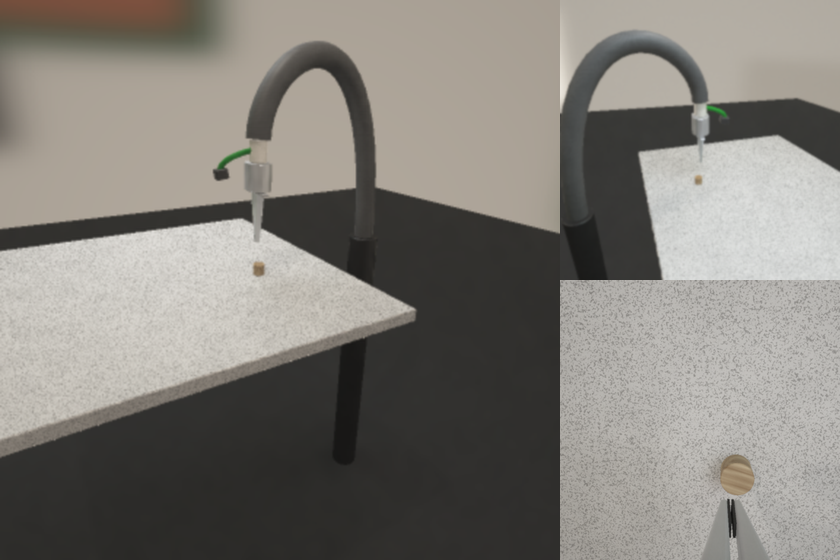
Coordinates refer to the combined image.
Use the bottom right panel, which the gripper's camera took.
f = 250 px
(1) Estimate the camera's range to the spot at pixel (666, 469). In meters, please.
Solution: Looking through the camera, the spot at pixel (666, 469) is about 0.26m away.
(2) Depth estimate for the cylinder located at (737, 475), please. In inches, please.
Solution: The cylinder located at (737, 475) appears at a camera distance of 9in.
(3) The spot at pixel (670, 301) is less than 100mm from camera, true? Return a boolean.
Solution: false
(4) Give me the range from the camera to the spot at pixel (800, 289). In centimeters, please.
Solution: The spot at pixel (800, 289) is at a depth of 23cm.
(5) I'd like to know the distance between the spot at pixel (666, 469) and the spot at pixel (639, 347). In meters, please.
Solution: The distance of the spot at pixel (666, 469) from the spot at pixel (639, 347) is about 0.13m.
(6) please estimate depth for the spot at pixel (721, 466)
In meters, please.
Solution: Relative to the camera, the spot at pixel (721, 466) sits at a depth of 0.25m.
